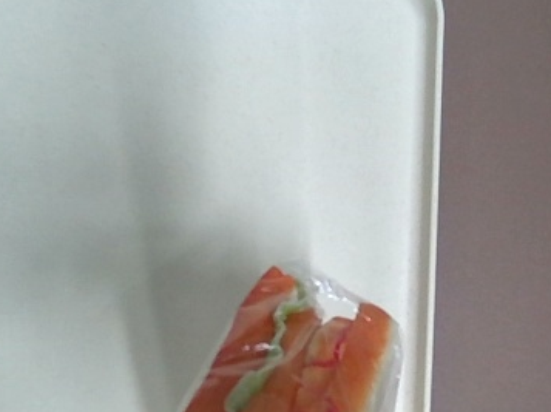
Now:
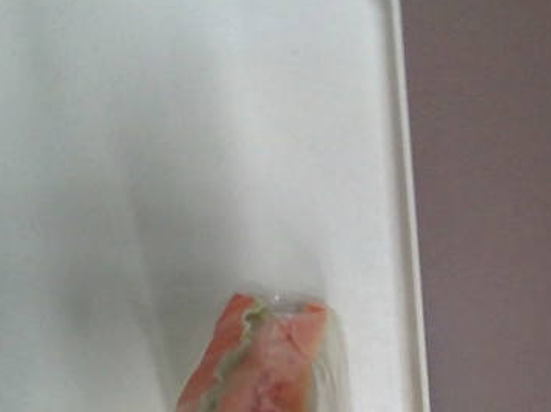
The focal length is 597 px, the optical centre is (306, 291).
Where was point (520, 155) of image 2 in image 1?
[540, 177]
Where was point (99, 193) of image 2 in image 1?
[132, 167]
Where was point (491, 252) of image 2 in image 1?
[502, 267]
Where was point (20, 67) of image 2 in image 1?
[66, 32]
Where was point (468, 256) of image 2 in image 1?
[480, 269]
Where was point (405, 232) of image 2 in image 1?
[424, 238]
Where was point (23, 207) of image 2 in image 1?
[56, 173]
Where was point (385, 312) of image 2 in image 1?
[396, 313]
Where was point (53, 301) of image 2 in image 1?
[76, 269]
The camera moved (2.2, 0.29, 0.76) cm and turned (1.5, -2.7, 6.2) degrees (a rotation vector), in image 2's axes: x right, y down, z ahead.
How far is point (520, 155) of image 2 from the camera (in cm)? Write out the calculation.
In image 1: (540, 177)
Lens distortion: small
With the camera's turn undone = (540, 177) rotated by (-1.5, 2.7, -6.2) degrees = (559, 165)
Disparity in x = 559 − 520 = 39 px
Pixels from centre = 559 − 306 = 253 px
Depth = (focal length × move right − pixels from centre × move ahead) / disparity = (597 × 2.2 − 253 × 0.76) / 39 = (1313.4 − 192.28) / 39 = 1121.12 / 39 = 28.7 cm
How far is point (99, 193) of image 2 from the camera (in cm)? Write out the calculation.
In image 1: (132, 167)
Lens distortion: small
With the camera's turn undone = (132, 167) rotated by (-1.5, 2.7, -6.2) degrees = (152, 202)
Disparity in x = 152 − 99 = 53 px
Pixels from centre = 152 − 306 = -154 px
Depth = (focal length × move right − pixels from centre × move ahead) / disparity = (597 × 2.2 − (-154) × 0.76) / 53 = (1313.4 − (-117.04)) / 53 = 1430.44 / 53 = 27.0 cm
